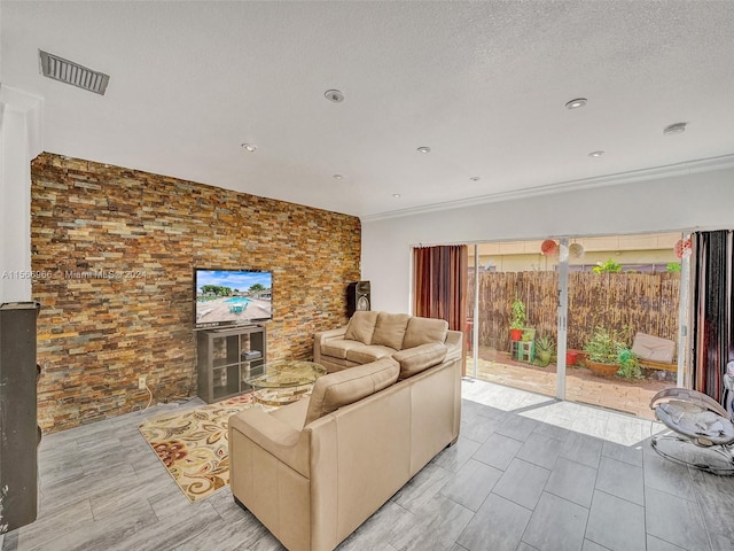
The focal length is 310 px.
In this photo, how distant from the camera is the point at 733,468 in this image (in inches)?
98.0

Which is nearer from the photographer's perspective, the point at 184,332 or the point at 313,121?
the point at 313,121

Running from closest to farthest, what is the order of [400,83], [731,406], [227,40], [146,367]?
[227,40] < [400,83] < [731,406] < [146,367]

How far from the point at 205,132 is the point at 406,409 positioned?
8.52ft

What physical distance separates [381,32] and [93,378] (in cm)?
396

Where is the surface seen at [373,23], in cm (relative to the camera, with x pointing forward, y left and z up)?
(142, -3, 114)

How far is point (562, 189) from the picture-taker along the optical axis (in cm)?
386

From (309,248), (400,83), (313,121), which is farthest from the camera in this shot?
(309,248)

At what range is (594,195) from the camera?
3.70 m

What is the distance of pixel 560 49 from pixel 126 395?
4.67 metres

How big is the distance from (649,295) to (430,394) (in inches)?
118

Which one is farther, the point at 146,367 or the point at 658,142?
the point at 146,367

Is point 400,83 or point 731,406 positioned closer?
point 400,83

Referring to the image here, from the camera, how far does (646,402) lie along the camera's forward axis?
3.56m

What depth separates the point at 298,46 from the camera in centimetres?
157

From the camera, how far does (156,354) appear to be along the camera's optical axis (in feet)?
11.8

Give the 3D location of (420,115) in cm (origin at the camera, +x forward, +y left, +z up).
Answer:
(223, -38, 114)

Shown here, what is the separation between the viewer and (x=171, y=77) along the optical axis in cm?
181

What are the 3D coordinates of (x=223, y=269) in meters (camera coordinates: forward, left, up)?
(4.08, 1.87, 0.08)

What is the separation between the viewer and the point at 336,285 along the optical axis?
572 cm

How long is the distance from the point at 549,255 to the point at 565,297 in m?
0.58

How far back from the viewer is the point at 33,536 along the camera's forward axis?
1.81 m

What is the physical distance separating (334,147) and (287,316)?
9.66ft
